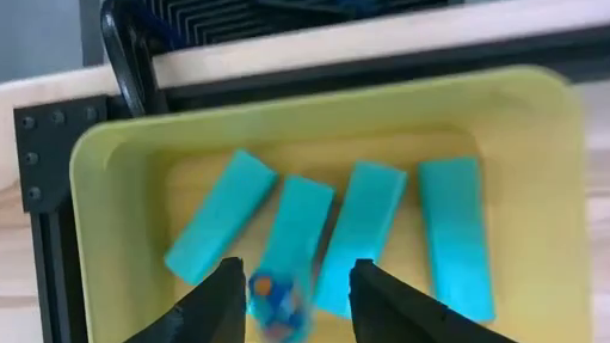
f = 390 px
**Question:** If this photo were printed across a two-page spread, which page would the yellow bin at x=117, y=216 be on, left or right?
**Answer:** left

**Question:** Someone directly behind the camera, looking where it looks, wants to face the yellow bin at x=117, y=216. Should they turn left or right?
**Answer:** left

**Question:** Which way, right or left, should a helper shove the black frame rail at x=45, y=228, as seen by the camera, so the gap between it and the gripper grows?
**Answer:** left

